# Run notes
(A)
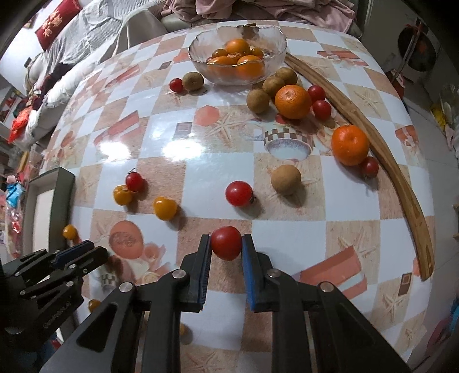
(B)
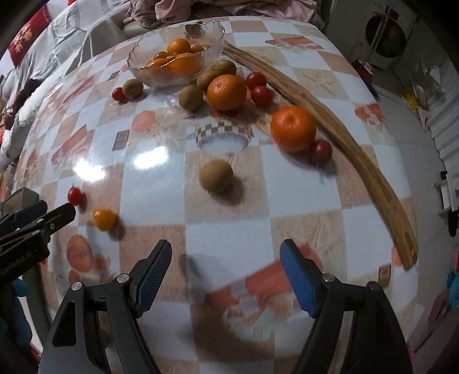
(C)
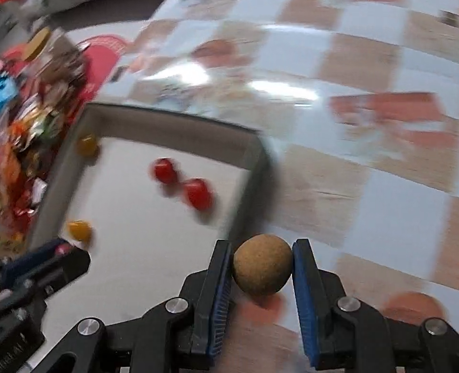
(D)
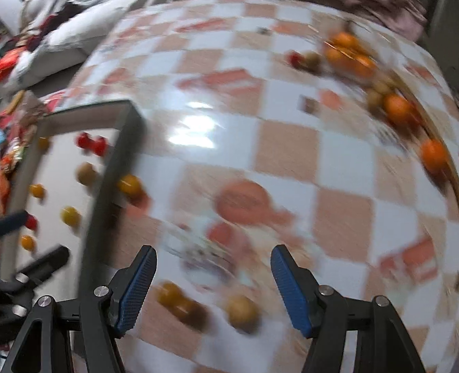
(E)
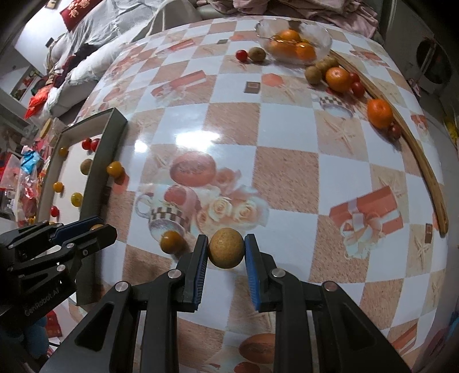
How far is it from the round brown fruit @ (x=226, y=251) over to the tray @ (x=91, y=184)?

7.8 inches

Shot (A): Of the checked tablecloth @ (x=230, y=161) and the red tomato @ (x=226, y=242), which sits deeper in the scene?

the checked tablecloth

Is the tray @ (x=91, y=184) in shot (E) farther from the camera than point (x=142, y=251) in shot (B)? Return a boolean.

true

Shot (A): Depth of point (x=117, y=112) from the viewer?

8.8 inches

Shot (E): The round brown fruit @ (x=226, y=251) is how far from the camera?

4.1 inches

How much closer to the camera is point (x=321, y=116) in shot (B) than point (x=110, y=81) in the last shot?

6.6 inches

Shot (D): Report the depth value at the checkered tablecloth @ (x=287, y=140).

8.0 inches

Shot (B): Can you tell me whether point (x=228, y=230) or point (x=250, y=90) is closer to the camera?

point (x=228, y=230)

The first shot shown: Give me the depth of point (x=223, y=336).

4.8 inches

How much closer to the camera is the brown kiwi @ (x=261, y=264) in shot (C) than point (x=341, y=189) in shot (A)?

1.3 inches

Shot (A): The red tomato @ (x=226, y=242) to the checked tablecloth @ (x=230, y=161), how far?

3.3 inches

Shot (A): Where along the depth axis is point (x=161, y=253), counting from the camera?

6.0 inches

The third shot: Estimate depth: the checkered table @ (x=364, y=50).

8.9 inches

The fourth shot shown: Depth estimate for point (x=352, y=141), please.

7.7 inches

